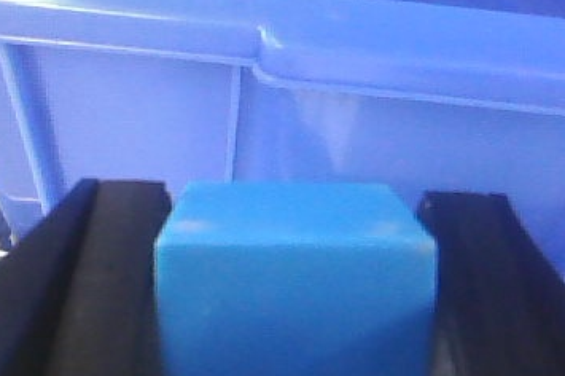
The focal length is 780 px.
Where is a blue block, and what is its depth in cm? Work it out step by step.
Pixel: (296, 290)
Opposite edges: (161, 336), (428, 336)
Apparent size = 428 - 161 = 267 px
Physical size ≈ 3.2 cm
Depth = focal length * physical size / apparent size = 780 * 3.2 / 267 = 9.3 cm
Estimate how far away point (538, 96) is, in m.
0.215
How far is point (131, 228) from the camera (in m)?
0.105
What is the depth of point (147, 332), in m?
0.089
